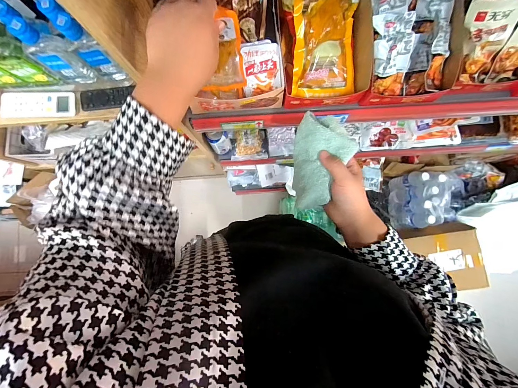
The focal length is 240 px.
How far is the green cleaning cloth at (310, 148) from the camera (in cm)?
38.2
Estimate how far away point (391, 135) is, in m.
0.828
